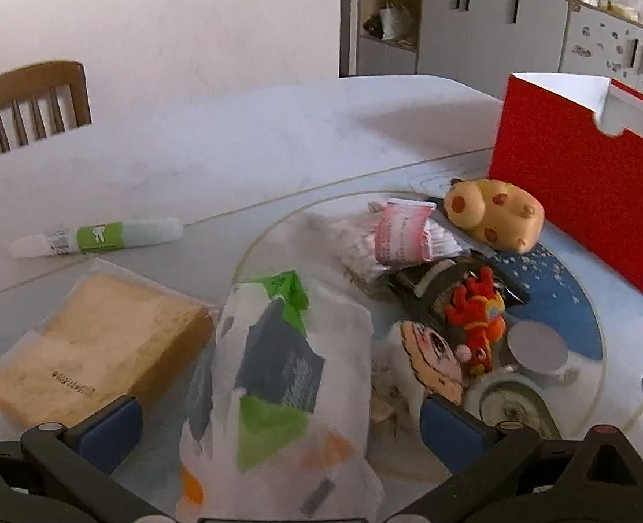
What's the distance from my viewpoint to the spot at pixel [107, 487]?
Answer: 6.3 centimeters
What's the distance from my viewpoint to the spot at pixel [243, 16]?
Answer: 107.4 centimeters
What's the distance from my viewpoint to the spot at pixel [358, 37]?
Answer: 275.9 centimeters
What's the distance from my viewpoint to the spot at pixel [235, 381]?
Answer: 13.0 centimeters
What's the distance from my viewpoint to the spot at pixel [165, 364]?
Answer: 18.1 centimeters
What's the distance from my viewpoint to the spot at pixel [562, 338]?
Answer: 21.8 centimeters
